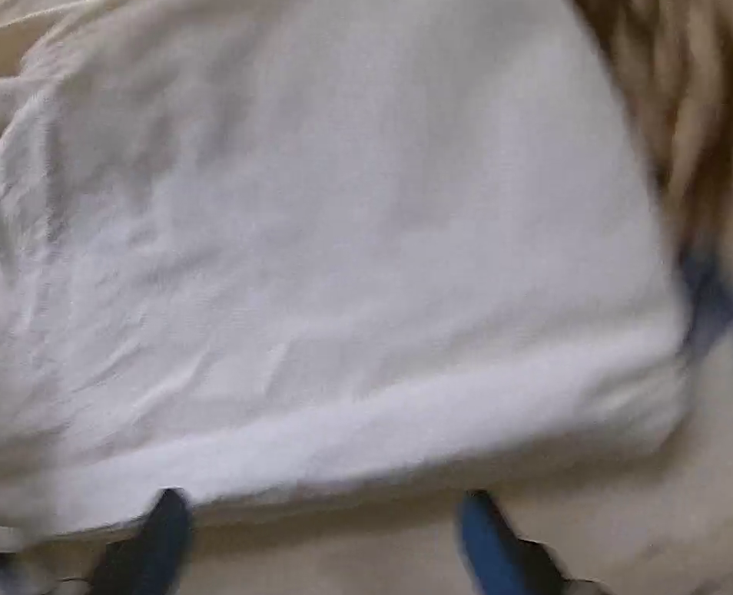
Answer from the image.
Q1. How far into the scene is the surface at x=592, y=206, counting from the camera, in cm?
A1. 13.3 cm.

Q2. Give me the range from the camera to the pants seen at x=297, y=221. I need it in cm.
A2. About 14.2 cm.

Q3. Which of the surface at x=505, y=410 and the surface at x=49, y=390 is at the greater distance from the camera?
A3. The farther one is the surface at x=49, y=390.

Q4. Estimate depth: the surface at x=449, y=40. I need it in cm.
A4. Its depth is about 13.7 cm.

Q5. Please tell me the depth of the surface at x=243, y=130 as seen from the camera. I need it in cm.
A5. The depth is 14.4 cm.

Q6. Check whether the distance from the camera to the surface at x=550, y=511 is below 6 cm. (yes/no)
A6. no

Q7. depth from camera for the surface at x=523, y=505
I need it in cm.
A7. Looks like 14.0 cm.

